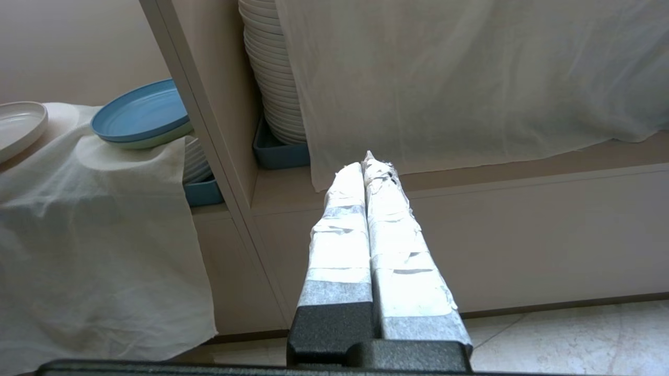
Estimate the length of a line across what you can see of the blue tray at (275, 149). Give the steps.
Real size: about 8.7 cm
Edges: (255, 136), (301, 166)
Size in pixels = sqrt((301 - 255)^2 + (166 - 136)^2) = 55 px
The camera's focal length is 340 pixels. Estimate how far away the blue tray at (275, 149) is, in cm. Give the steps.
Depth = focal length * real size / size in pixels = 340 * 8.7 / 55 = 53.8 cm
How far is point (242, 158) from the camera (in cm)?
46.9
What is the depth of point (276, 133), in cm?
53.8
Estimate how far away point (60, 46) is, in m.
0.64
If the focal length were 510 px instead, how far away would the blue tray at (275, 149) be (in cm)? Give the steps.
Depth = focal length * real size / size in pixels = 510 * 8.7 / 55 = 80.7 cm
